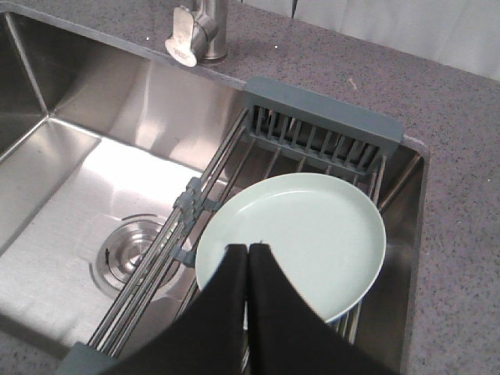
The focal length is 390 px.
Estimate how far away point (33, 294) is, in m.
0.48
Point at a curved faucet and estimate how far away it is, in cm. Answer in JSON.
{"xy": [197, 39], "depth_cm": 42.3}
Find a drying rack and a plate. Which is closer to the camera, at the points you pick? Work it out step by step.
Drying rack: pixel (308, 130), depth: about 48.8 cm
Plate: pixel (322, 228), depth: about 39.7 cm
Depths: 39.7 < 48.8
Answer: plate
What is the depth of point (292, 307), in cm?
8.1
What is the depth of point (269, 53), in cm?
52.1
